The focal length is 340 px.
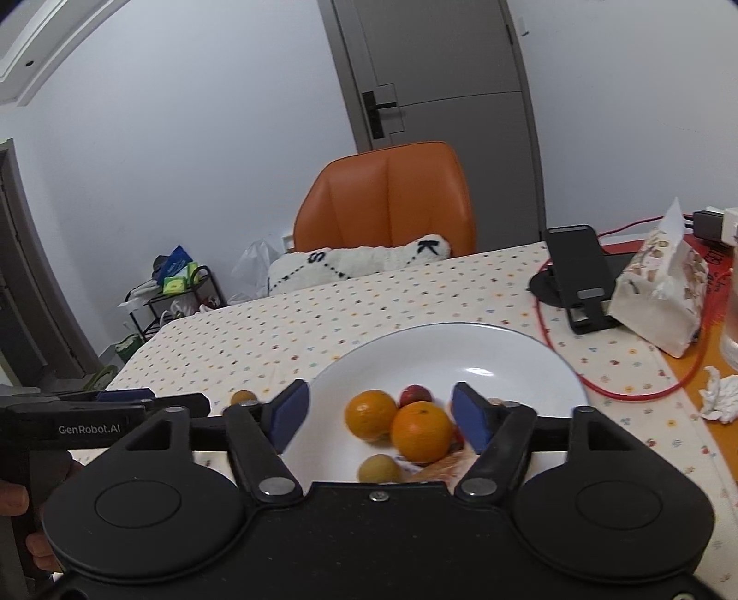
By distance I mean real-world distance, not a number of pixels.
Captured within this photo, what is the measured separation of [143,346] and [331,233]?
52.7 cm

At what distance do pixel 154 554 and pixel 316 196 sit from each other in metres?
0.886

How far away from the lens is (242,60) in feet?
4.282

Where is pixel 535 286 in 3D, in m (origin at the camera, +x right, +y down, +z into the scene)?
(0.185, -0.023, 0.378)

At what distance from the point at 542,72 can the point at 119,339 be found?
324.2 centimetres

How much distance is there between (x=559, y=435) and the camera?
79 mm

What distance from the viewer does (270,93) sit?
140.1cm

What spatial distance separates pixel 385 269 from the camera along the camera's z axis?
73.0cm

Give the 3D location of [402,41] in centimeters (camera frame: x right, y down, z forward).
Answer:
(10.7, -122.5, 125.9)

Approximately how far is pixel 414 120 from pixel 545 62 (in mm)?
682

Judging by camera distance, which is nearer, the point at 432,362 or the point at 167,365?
the point at 432,362

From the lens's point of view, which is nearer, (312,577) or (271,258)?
(312,577)

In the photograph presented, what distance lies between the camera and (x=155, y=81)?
1311mm

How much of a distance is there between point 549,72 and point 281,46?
1238 millimetres

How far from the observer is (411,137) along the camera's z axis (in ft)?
4.909

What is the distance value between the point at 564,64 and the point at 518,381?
1.323m

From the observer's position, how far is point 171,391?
369 mm

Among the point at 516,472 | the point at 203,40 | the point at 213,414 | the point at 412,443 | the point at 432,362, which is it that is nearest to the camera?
the point at 516,472

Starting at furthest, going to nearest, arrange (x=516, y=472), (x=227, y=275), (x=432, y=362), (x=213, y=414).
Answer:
(x=227, y=275) → (x=213, y=414) → (x=432, y=362) → (x=516, y=472)

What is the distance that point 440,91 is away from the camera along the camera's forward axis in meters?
1.374

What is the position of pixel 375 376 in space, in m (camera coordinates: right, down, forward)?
(-0.003, 0.060, 0.286)

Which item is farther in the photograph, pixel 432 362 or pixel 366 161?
pixel 366 161

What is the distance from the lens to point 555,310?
33.4 cm
